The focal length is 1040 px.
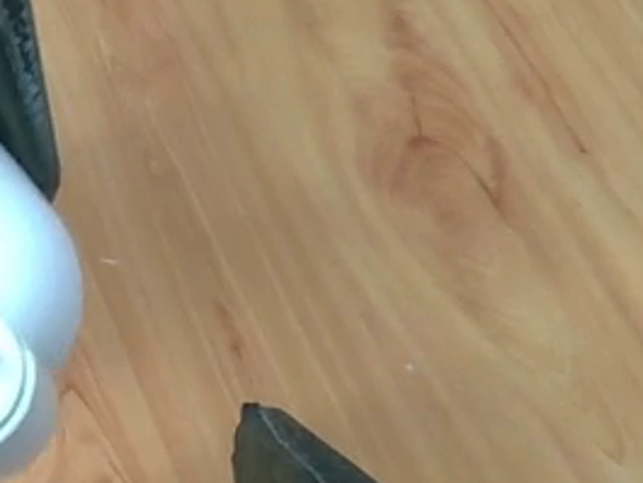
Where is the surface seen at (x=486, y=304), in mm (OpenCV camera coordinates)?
(61, 25, 437)

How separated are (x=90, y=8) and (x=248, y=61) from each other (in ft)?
0.259

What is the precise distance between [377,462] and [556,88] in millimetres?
184

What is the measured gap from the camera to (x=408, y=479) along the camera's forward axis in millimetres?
402

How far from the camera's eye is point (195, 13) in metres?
0.485

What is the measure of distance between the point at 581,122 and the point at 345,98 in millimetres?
96

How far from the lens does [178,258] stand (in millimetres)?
431

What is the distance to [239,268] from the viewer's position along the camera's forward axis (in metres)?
0.432

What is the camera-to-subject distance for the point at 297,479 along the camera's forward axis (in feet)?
0.366

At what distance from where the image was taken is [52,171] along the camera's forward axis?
151 millimetres

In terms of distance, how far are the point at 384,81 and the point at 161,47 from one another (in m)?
0.099

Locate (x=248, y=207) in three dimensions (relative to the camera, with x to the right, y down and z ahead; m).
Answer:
(-0.032, -0.014, 0.444)

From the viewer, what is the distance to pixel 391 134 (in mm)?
467

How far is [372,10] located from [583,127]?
0.103 meters

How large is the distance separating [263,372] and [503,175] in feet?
0.433

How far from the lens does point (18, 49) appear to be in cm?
14.2

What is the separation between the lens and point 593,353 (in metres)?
0.433

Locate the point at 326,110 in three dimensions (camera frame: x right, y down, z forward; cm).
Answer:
(0.0, -5.6, 46.9)
